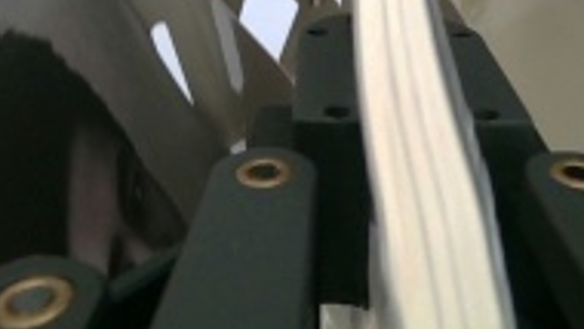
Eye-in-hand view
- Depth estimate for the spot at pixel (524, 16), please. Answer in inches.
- 11.9 inches
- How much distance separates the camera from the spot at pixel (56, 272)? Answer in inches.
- 2.6 inches
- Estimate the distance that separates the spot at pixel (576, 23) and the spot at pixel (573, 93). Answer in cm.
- 4.0 centimeters
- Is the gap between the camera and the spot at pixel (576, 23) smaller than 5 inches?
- no
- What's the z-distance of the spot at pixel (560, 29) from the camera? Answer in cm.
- 28.0 centimeters
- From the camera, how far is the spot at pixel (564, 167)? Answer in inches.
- 2.9 inches
